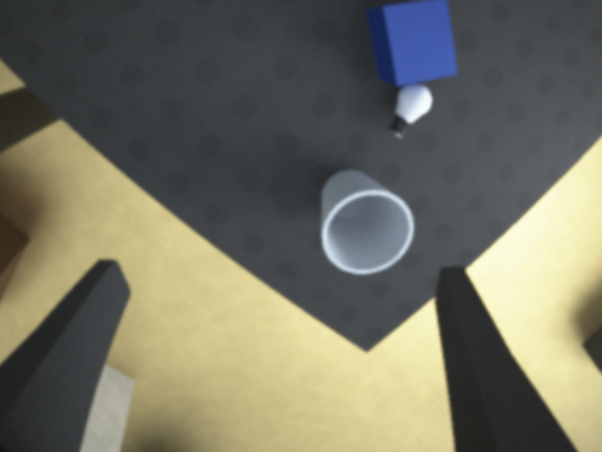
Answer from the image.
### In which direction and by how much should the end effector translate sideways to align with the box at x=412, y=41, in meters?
0.074 m to the right.

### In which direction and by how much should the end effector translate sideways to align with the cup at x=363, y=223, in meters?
0.039 m to the right.

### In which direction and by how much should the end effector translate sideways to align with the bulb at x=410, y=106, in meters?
0.079 m to the right.

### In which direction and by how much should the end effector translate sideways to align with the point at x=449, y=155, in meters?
0.127 m to the right.

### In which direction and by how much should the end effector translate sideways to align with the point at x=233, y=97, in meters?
0.075 m to the left.

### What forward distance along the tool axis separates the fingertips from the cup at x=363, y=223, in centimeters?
Around 22.3 cm.

